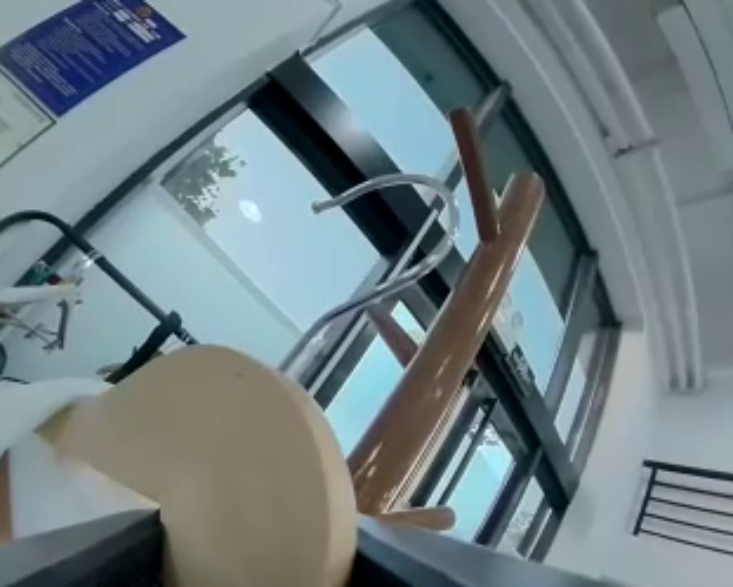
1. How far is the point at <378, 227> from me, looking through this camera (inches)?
64.8 inches
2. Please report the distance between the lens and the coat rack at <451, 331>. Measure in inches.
8.8 inches
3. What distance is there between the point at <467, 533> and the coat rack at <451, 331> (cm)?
233.7 centimeters
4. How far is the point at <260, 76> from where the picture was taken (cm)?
122.9 centimeters
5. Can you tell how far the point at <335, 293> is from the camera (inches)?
59.5 inches
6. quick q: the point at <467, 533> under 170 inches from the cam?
yes
